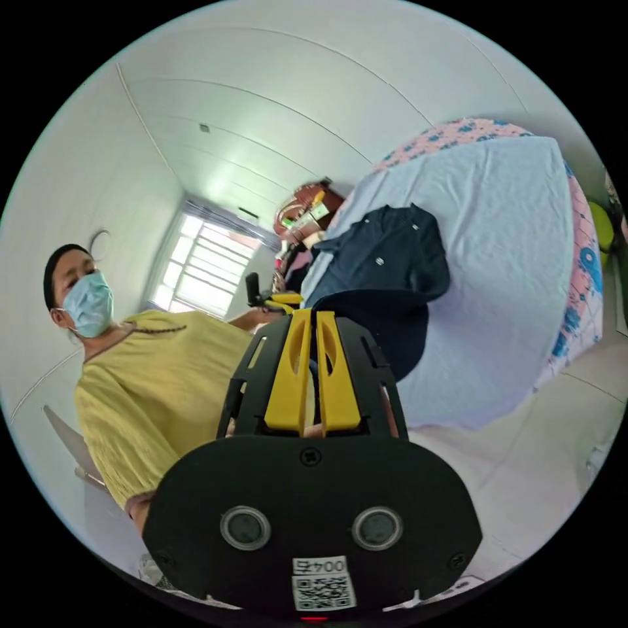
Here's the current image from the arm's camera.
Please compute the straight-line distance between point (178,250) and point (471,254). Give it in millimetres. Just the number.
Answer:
5650
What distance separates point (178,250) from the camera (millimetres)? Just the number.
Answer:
3881
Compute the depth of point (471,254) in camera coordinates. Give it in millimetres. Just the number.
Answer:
316
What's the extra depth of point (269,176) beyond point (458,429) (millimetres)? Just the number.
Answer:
1634
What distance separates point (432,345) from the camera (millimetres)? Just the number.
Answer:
350
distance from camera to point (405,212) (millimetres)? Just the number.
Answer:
566
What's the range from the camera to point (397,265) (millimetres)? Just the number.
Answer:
510
